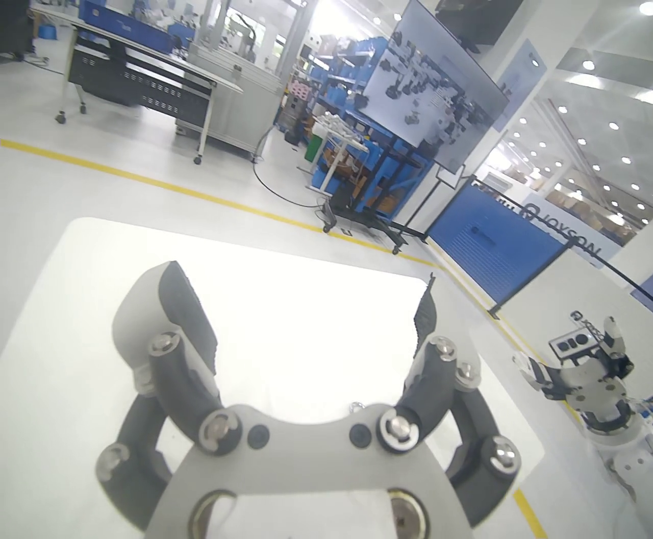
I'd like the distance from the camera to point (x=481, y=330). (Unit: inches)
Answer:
Somewhere near 98.9 inches.
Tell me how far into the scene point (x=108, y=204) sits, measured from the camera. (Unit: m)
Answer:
I'd say 1.435 metres.
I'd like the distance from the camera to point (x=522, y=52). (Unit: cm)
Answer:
Estimated at 237.4 centimetres.
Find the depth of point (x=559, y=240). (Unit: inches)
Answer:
About 96.4 inches from the camera.
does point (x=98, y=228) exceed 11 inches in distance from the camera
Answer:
yes
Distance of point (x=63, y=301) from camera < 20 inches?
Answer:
yes
